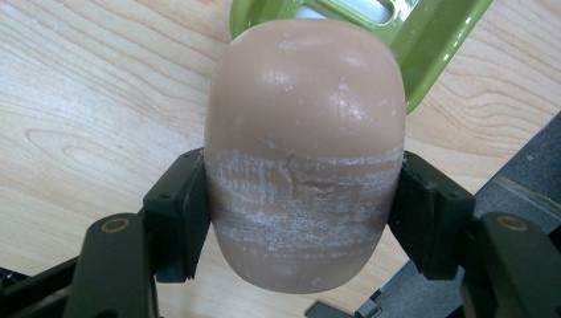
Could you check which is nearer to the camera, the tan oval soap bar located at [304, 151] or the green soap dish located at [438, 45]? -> The tan oval soap bar.
